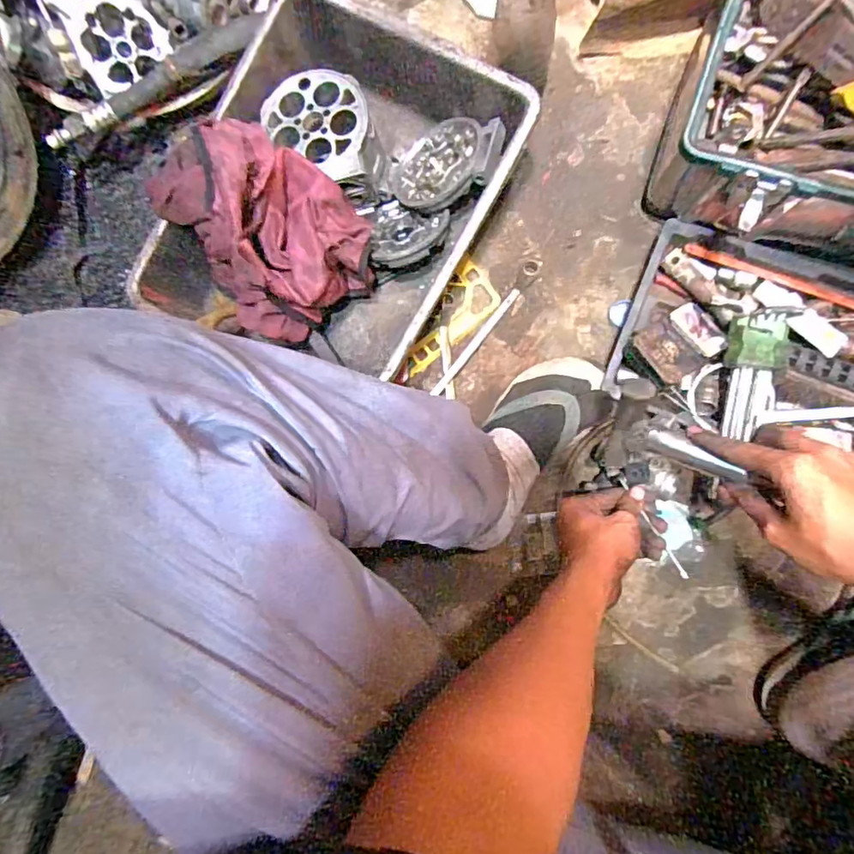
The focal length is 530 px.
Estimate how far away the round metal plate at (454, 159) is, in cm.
60.5
